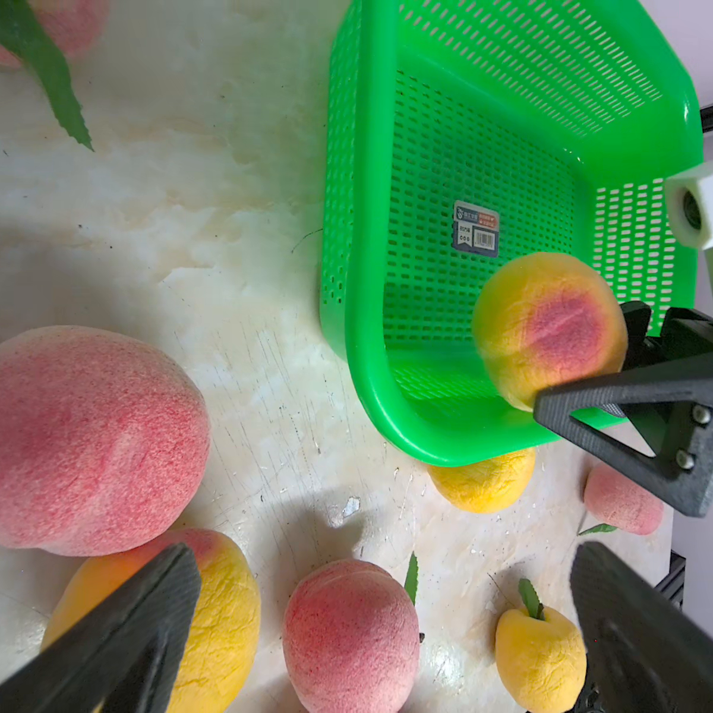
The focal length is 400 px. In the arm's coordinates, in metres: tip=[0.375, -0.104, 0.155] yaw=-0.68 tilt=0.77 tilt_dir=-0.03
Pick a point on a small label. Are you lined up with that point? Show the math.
Small label: pixel (476, 221)
Going straight down, the gripper lands at: (214, 441)
Error right in the image ≈ 0.194 m
Error up in the image ≈ 0.131 m
Image right, in the arm's axes = (cos(yaw), sin(yaw)) = (cos(-0.68), sin(-0.68)) = (0.778, -0.629)
Image up, in the arm's axes = (-sin(yaw), cos(yaw)) = (0.629, 0.778)
Move = error right × image right + error up × image up = 0.194 × (0.778, -0.629) + 0.131 × (0.629, 0.778) = (0.233, -0.020) m
New position = tip + move = (0.375, -0.104) + (0.233, -0.020) = (0.608, -0.124) m
Distance to move = √(0.233² + (-0.020)²) = 0.234 m
Lined up (within 0.02 m)? 0.234 ≥ 0.02, so no
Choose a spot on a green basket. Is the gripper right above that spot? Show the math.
Green basket: pixel (527, 110)
Going straight down, the gripper lands at: (214, 441)
Error right in the image ≈ 0.245 m
Error up in the image ≈ 0.221 m
Image right, in the arm's axes = (cos(yaw), sin(yaw)) = (cos(-0.68), sin(-0.68)) = (0.778, -0.629)
Image up, in the arm's axes = (-sin(yaw), cos(yaw)) = (0.629, 0.778)
Move = error right × image right + error up × image up = 0.245 × (0.778, -0.629) + 0.221 × (0.629, 0.778) = (0.330, 0.018) m
New position = tip + move = (0.375, -0.104) + (0.330, 0.018) = (0.705, -0.086) m
Distance to move = √(0.330² + 0.018²) = 0.330 m
Lined up (within 0.02 m)? 0.330 ≥ 0.02, so no
